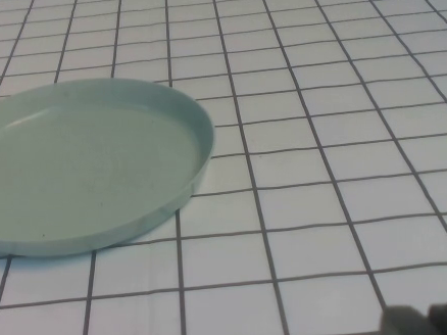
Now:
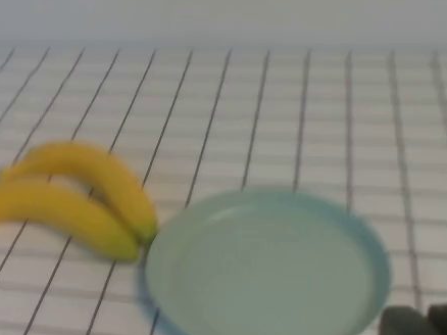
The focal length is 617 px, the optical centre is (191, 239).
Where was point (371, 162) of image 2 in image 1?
[194, 54]
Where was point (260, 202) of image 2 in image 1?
[69, 102]
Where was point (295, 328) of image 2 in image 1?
[110, 213]
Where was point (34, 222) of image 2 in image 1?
out of view
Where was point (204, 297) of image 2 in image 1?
[0, 202]
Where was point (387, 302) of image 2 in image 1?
[216, 172]
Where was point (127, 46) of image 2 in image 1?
out of view
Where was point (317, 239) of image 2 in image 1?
[136, 126]
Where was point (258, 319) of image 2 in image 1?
[66, 211]
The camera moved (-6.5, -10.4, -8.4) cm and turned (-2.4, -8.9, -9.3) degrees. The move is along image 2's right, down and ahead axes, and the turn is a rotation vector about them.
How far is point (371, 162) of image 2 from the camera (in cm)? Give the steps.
In image 1: (194, 54)
Lens distortion: small
Without the rotation = (194, 54) rotated by (2.4, 8.9, 9.3) degrees = (324, 33)
Shift in y = 33 - 162 = -129 px
Pixels from centre = 33 - 239 = -206 px
Depth = (focal length * move down - pixels from centre * move ahead) / shift = (617 * (-10.4) - (-206) * (-8.4)) / (-129) = (-6416.8 - 1730.4) / (-129) = -8147.2 / (-129) = 63.2 cm
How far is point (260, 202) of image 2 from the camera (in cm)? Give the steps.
In image 1: (69, 102)
Lens distortion: small
Without the rotation = (69, 102) rotated by (2.4, 8.9, 9.3) degrees = (191, 67)
Shift in y = 67 - 202 = -135 px
Pixels from centre = 67 - 239 = -172 px
Depth = (focal length * move down - pixels from centre * move ahead) / shift = (617 * (-10.4) - (-172) * (-8.4)) / (-135) = (-6416.8 - 1444.8) / (-135) = -7861.6 / (-135) = 58.2 cm
